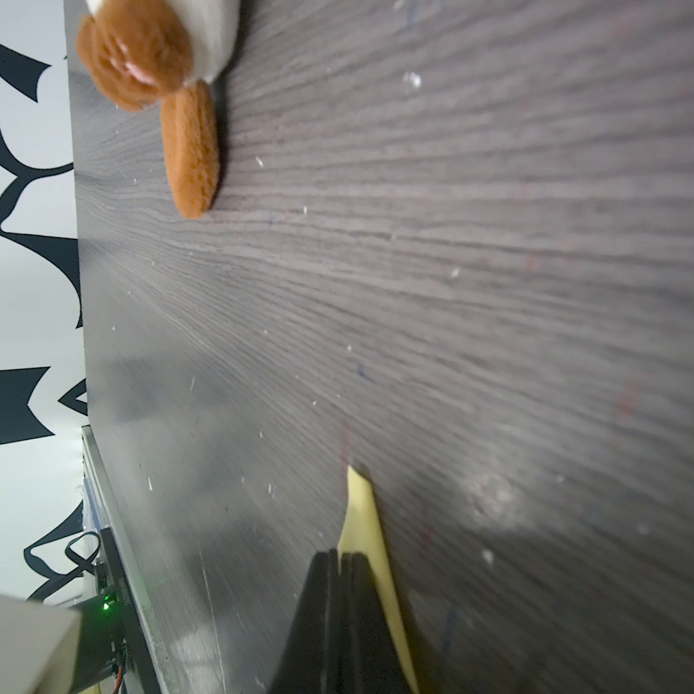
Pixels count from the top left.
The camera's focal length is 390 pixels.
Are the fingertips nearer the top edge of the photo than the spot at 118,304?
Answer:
No.
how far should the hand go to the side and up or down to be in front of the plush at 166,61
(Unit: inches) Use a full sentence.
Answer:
The planar move that aligns the end effector with the plush at 166,61 is 2.1 inches to the left and 4.2 inches up.
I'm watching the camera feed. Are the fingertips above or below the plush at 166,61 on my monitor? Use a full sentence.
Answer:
In the camera image, the fingertips are below the plush at 166,61.
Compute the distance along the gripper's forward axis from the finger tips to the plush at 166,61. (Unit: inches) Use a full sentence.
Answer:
Ignoring sideways offset, the plush at 166,61 is ahead of the fingertips along the approach axis by 2.9 inches.
